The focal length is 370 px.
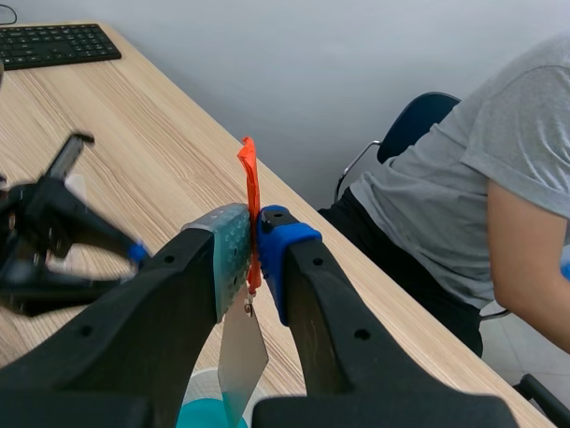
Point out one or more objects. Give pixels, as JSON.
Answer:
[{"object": "tag", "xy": [253, 187]}, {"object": "strip", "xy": [239, 351]}]

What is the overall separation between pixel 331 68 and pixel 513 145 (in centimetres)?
49.1

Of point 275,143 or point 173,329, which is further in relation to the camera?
point 275,143

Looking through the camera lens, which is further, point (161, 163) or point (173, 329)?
point (161, 163)

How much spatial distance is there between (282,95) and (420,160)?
39.1cm

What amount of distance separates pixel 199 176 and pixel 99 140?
0.162m

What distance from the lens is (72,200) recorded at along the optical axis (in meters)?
0.211

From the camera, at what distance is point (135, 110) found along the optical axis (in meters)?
0.628

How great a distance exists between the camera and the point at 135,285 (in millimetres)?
76

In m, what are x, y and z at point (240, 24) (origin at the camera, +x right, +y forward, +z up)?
(-0.099, 0.807, 0.422)

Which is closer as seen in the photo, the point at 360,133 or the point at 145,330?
the point at 145,330

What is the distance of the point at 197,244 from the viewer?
0.093m

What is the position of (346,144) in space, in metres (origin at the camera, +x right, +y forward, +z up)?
(0.175, 1.045, 0.200)

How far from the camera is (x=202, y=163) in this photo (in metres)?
0.586

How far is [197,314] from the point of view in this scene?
0.314ft

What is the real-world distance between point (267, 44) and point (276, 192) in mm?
442

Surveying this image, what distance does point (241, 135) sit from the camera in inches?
40.17

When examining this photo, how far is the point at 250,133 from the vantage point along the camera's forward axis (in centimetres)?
101.4
